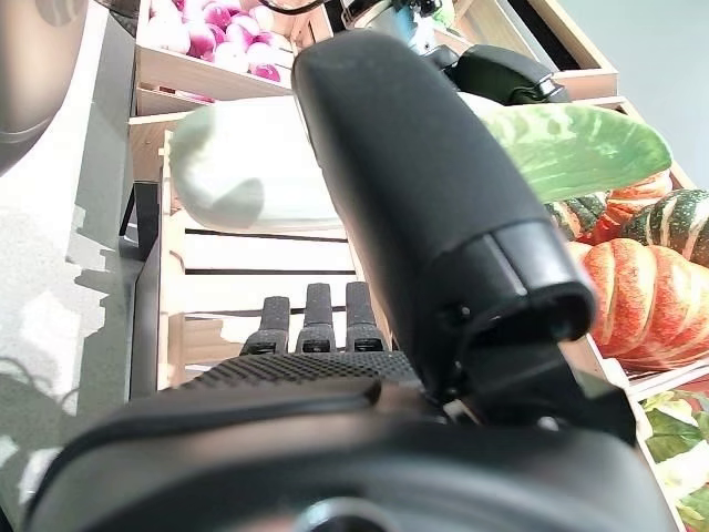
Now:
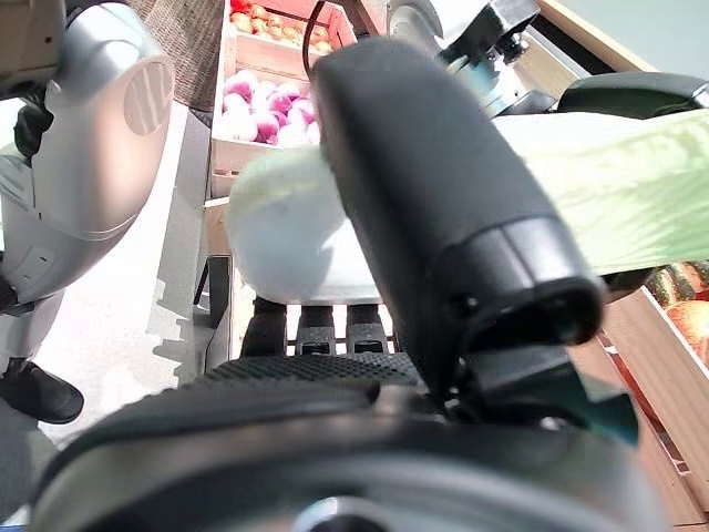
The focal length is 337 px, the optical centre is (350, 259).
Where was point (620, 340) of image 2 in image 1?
hidden
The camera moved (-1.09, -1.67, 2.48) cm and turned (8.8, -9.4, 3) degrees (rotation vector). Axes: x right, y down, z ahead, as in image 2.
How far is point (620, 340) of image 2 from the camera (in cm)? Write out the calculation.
Match in image 1: hidden, so can't triangulate
Depth ~ 35.9 cm
